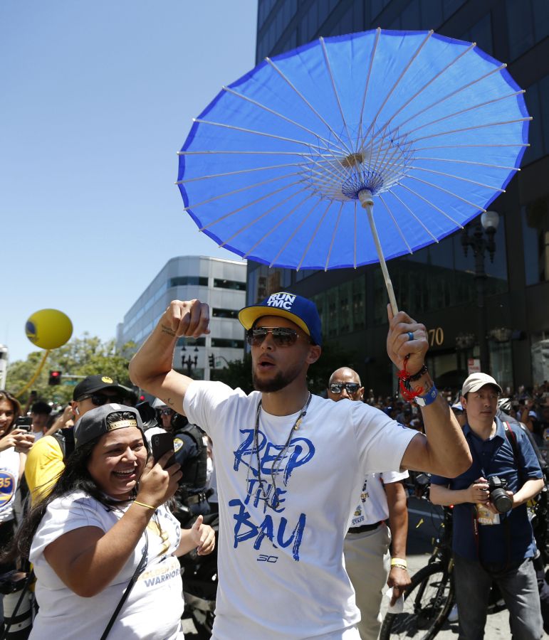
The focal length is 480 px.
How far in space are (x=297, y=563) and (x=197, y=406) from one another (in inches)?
34.4

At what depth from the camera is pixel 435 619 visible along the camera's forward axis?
4219 mm

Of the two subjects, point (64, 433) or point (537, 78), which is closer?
point (64, 433)

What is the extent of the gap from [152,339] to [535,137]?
2145cm

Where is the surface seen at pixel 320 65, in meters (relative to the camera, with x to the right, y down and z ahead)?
(0.23, -1.25, 2.34)

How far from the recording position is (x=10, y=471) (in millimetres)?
4070

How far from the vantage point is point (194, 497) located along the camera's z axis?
4.53m

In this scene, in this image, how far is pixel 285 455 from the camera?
1.99 m

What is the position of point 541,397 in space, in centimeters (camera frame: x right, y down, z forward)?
(696, 203, 1248)

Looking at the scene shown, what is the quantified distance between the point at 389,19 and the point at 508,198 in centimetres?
1371

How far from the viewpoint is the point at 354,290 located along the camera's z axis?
31.1 metres

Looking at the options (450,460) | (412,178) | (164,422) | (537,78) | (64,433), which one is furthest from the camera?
(537,78)

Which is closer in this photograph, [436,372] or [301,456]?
[301,456]

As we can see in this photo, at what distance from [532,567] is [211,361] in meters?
24.9

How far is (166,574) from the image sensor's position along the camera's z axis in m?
2.25

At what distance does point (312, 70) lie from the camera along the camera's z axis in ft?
7.73

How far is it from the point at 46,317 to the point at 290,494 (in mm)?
8552

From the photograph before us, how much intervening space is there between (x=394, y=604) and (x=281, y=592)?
182cm

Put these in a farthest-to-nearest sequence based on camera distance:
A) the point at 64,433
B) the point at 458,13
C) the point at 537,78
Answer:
the point at 458,13, the point at 537,78, the point at 64,433

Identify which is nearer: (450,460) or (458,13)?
(450,460)

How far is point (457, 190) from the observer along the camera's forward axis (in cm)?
266

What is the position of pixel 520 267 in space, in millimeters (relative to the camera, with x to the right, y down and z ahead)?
(10118, -2155, 19703)

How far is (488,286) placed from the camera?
2111cm
